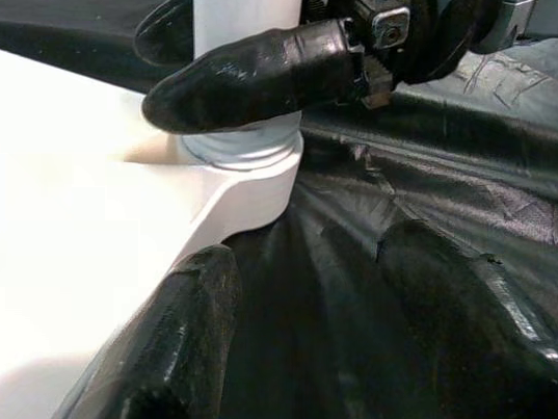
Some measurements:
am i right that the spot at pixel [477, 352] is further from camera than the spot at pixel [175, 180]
nope
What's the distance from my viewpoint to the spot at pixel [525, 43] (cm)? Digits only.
16.2
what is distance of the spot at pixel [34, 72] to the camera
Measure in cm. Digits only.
19.2
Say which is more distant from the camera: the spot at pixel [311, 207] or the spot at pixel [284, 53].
spot at pixel [311, 207]
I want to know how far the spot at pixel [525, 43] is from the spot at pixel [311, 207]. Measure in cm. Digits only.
11.3
